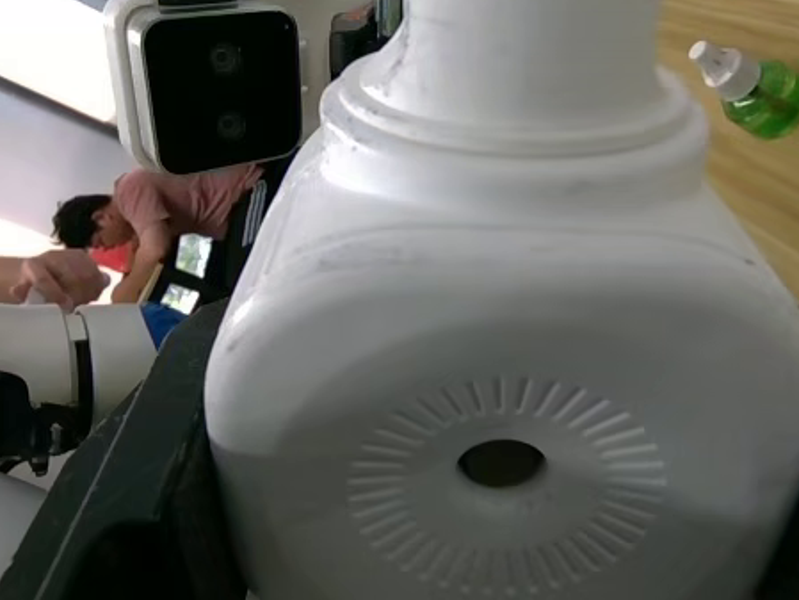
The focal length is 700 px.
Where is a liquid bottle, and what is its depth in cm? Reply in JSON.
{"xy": [766, 97], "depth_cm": 46.0}
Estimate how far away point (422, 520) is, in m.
0.07
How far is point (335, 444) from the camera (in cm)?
6.2
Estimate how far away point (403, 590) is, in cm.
7.2
